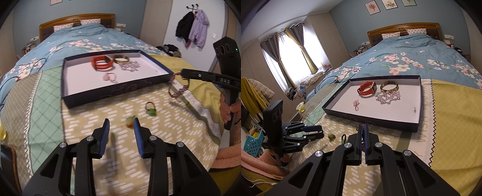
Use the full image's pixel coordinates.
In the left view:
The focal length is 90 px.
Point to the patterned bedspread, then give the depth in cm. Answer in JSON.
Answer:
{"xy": [173, 128], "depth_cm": 15.2}

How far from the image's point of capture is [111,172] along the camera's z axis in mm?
93

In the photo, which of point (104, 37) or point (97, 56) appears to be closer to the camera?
point (97, 56)

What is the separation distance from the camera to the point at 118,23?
5.959ft

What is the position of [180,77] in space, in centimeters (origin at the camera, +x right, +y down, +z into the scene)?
(23.1, -7.8, 30.5)

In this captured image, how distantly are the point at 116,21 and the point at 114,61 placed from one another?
2.301 metres

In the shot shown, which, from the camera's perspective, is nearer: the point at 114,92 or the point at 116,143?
the point at 116,143

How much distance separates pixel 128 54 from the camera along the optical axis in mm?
339

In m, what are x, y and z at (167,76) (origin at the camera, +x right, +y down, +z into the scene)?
(0.131, -0.059, 0.239)

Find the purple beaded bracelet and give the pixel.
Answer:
[179, 87]

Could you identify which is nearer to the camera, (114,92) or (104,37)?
(114,92)

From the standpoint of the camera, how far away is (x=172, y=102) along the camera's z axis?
0.660 feet

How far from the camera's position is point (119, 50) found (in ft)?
1.040

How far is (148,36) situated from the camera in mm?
1998

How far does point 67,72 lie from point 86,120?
175 millimetres

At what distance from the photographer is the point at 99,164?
0.325ft

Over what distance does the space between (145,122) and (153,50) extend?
865 millimetres

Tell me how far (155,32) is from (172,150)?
8.046ft

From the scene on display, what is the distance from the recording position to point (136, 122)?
0.106 metres

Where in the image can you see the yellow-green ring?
[130, 121]
